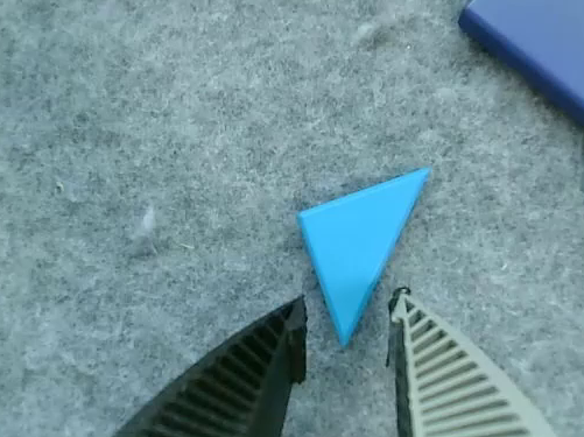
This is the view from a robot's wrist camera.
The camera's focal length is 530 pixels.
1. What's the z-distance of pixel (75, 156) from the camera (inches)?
6 inches
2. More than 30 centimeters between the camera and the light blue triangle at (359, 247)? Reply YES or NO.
NO
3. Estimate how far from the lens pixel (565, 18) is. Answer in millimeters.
122 millimeters
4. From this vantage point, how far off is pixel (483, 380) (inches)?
4 inches
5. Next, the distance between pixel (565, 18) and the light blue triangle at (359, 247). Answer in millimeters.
72 millimeters
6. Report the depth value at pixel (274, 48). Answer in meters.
0.14 meters
